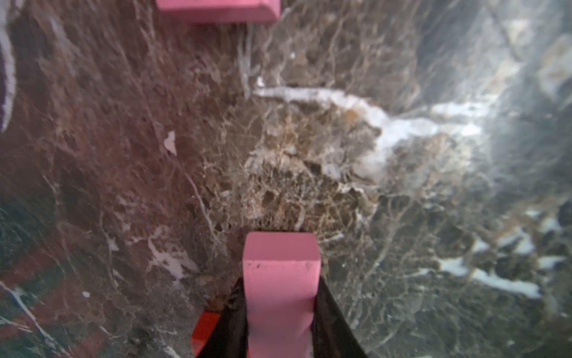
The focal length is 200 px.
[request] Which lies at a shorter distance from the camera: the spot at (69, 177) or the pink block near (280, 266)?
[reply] The pink block near (280, 266).
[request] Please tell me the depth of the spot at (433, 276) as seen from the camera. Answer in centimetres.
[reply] 8.3 cm.
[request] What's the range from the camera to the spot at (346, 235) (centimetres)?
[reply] 8.2 cm.
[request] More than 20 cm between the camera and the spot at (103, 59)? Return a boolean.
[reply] False
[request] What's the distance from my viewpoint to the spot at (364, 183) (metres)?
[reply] 0.073 m.
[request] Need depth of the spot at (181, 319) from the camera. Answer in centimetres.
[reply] 12.7 cm.
